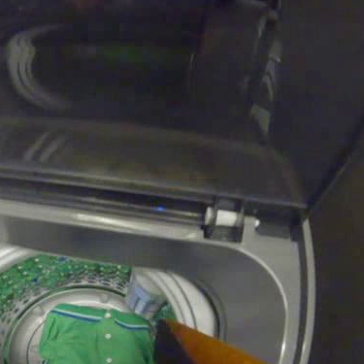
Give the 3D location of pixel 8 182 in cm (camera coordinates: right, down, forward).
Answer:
(-13.2, -0.2, 21.6)

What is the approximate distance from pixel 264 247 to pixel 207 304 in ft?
0.225

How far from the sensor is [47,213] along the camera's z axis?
0.210 m

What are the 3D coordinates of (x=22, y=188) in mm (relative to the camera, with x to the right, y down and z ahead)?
(-120, 5, 217)

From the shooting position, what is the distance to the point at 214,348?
0.117 m

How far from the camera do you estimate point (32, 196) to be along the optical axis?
215 millimetres

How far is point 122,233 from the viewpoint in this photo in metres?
0.210

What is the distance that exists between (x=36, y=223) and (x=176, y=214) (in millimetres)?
103

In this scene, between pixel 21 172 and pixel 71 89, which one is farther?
pixel 21 172

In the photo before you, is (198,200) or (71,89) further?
(198,200)

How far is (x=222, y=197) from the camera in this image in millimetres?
231

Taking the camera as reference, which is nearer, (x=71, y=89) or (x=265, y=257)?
(x=71, y=89)

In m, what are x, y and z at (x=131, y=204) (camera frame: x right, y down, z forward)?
(-0.036, 0.019, 0.224)

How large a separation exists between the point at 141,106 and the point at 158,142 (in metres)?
0.031

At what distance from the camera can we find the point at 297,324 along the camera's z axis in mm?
202

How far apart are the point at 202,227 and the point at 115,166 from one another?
81 mm

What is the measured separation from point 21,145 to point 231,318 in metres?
0.220

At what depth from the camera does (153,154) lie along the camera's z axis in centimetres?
21.0

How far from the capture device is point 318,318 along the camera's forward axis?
8.32 inches

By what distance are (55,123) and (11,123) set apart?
33 millimetres

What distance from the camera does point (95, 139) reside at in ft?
0.655
